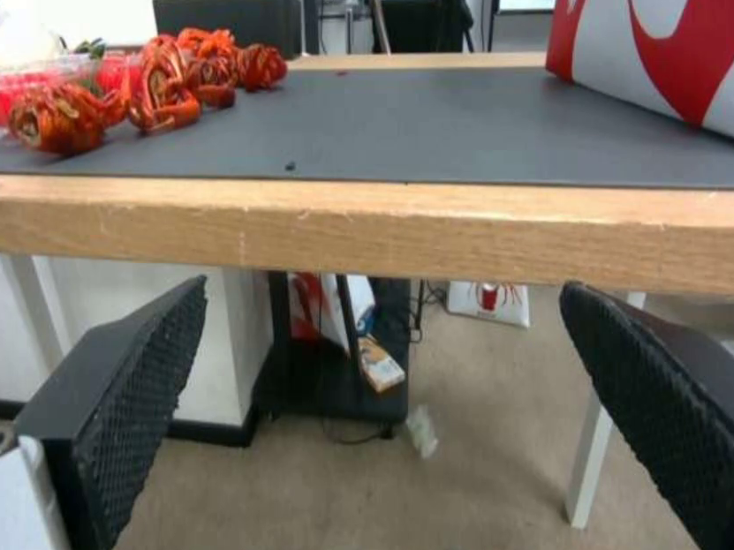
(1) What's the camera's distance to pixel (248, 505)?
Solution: around 100.1cm
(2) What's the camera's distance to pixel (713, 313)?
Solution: around 163.4cm
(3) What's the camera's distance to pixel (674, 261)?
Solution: around 16.5cm
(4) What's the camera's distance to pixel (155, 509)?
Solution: around 98.0cm
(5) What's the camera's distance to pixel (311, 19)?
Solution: around 136.1cm
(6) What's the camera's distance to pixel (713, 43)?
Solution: around 24.2cm
